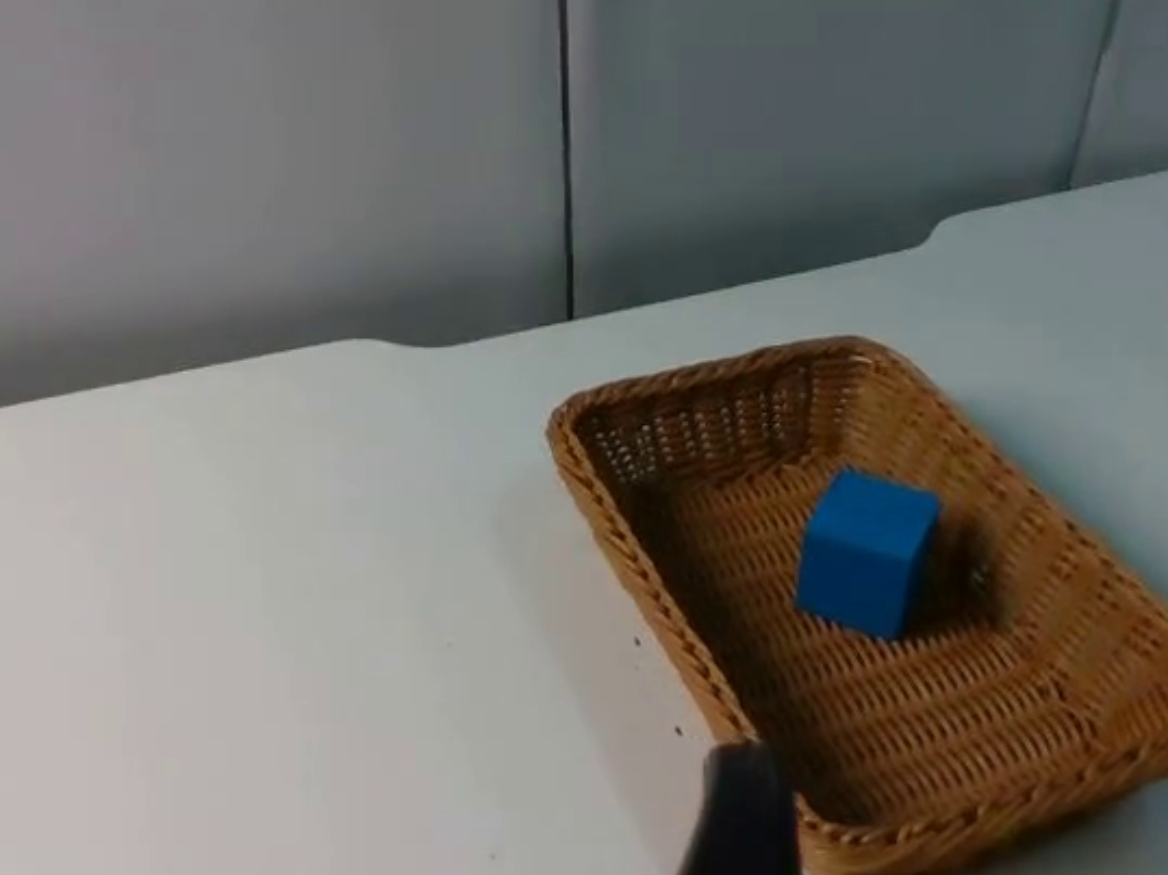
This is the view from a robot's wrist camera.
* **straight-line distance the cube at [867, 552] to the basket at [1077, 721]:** 0.113 m
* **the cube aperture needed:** 0.054 m
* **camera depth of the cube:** 0.582 m
